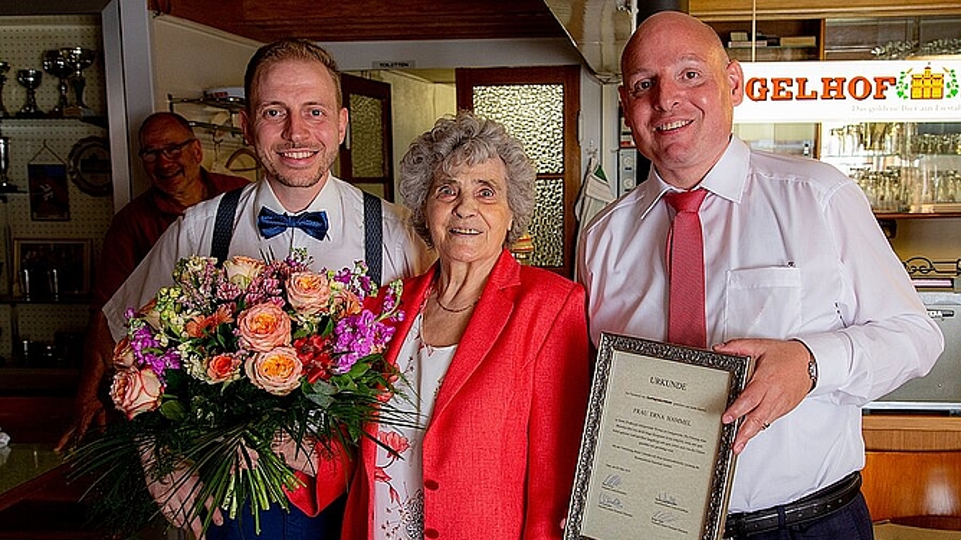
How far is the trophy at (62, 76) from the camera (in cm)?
463.3
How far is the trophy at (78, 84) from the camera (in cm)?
461.3
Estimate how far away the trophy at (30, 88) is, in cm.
473.4
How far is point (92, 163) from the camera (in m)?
4.78
